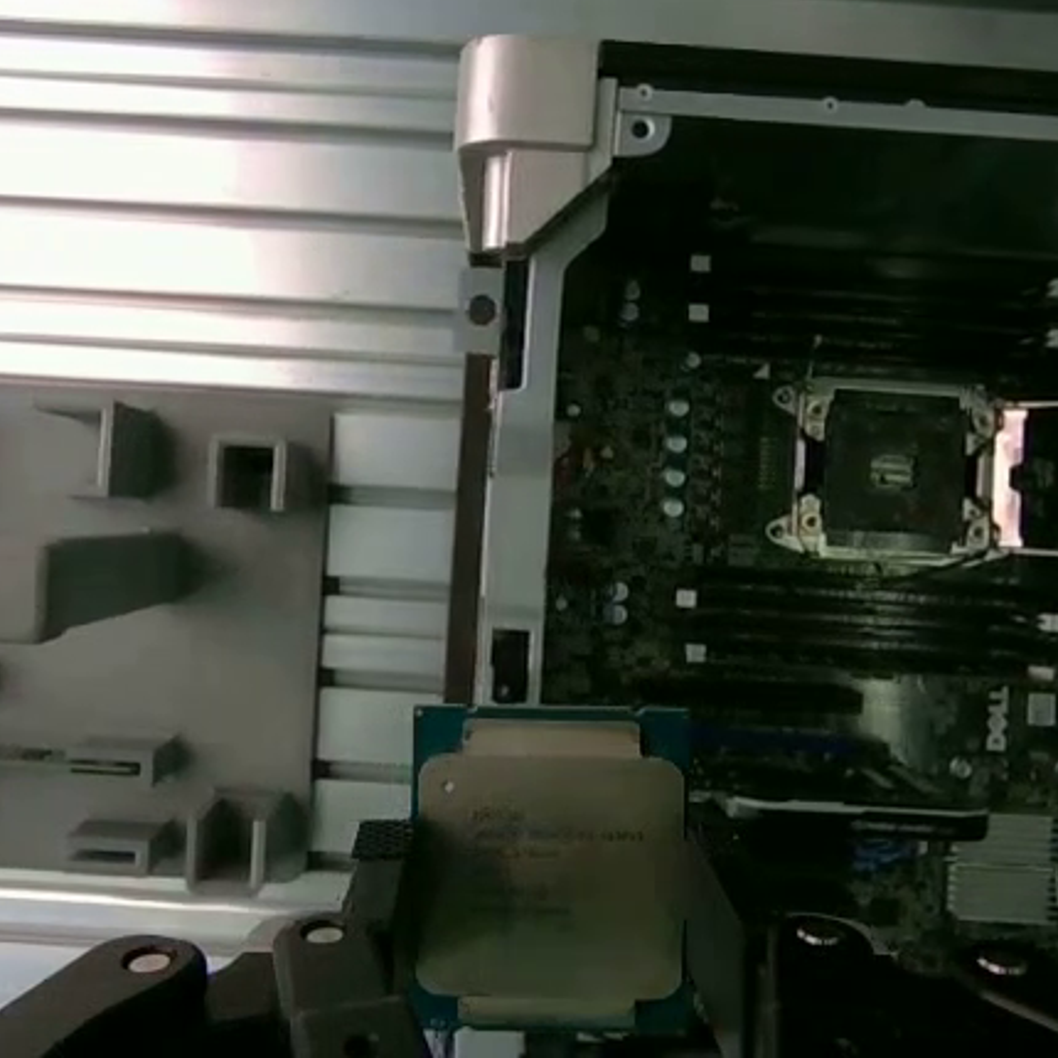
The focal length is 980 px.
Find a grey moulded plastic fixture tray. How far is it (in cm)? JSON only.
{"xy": [139, 579], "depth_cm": 37.8}
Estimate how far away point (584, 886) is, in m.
0.152
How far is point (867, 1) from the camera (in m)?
0.435
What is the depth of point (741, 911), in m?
0.122
